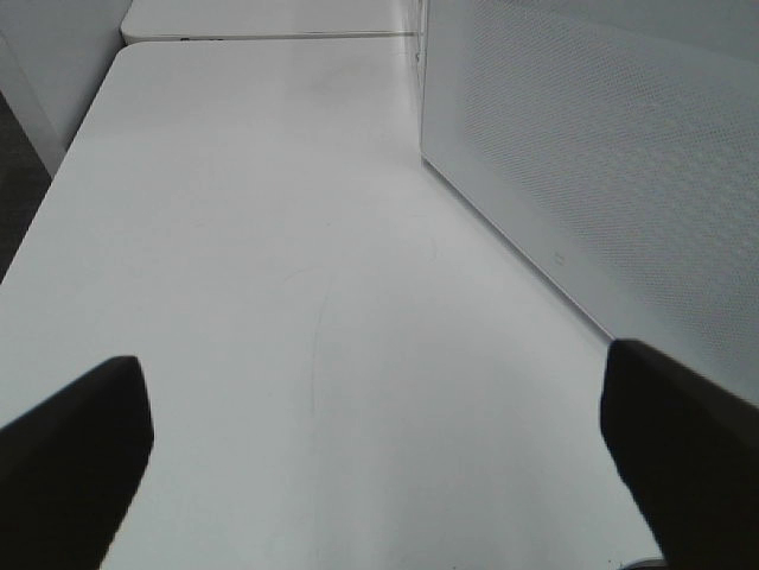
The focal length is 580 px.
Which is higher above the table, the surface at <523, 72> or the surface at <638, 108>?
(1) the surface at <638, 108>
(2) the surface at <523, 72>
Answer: (1) the surface at <638, 108>
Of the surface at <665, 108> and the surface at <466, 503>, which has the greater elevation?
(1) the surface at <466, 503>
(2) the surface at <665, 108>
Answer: (2) the surface at <665, 108>
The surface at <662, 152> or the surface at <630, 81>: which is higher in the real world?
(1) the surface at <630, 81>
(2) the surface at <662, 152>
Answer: (1) the surface at <630, 81>
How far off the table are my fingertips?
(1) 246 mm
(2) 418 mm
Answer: (1) 246 mm
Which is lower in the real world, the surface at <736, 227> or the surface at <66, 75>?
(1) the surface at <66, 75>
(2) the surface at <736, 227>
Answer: (1) the surface at <66, 75>
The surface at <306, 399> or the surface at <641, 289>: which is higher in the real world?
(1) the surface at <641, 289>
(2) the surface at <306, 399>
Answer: (1) the surface at <641, 289>
